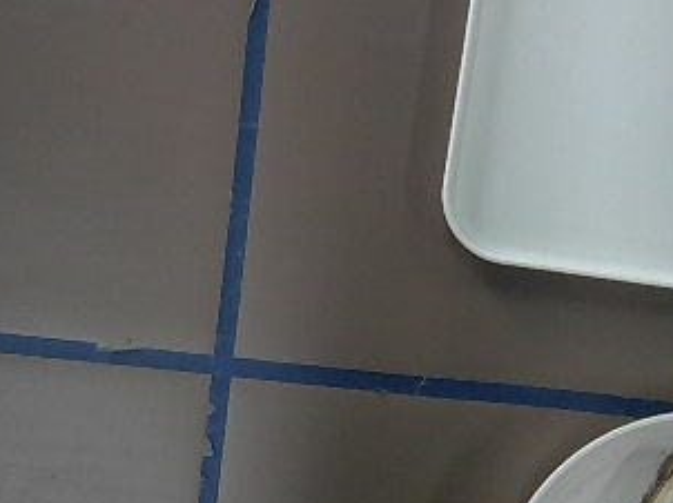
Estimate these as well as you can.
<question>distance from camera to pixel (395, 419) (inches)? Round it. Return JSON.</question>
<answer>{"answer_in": 20}</answer>
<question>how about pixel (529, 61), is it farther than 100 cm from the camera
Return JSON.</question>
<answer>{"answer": false}</answer>
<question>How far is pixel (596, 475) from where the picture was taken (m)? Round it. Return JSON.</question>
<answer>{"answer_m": 0.51}</answer>
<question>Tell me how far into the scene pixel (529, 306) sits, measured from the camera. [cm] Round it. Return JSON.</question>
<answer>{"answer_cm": 52}</answer>
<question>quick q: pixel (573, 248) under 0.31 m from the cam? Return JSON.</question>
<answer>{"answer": false}</answer>
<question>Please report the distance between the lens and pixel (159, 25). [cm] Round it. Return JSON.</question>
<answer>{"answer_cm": 52}</answer>
